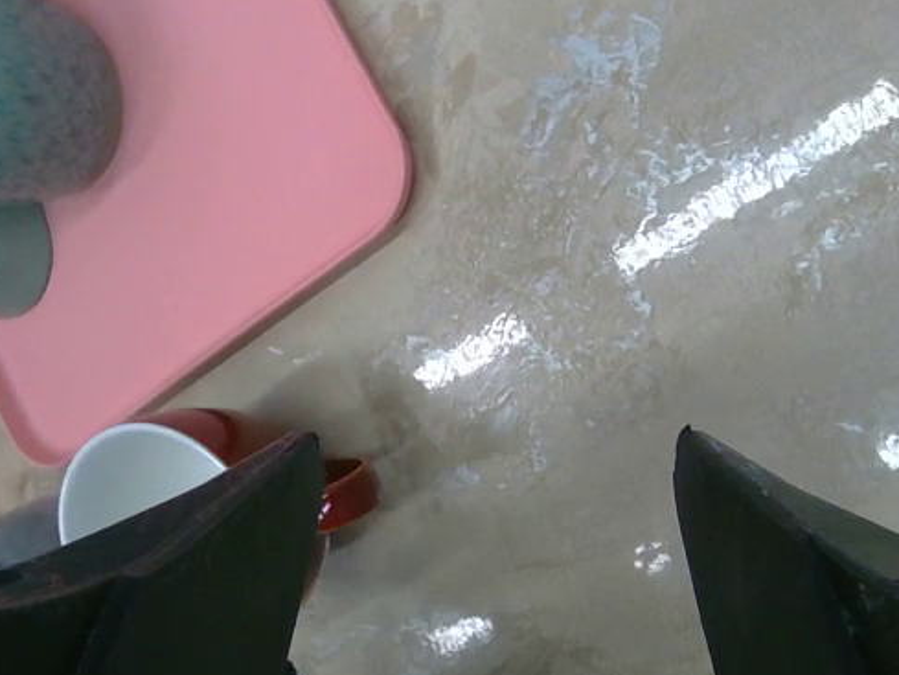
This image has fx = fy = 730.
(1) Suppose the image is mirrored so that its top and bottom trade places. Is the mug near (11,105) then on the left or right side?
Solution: left
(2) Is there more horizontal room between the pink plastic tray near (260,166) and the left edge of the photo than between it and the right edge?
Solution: no
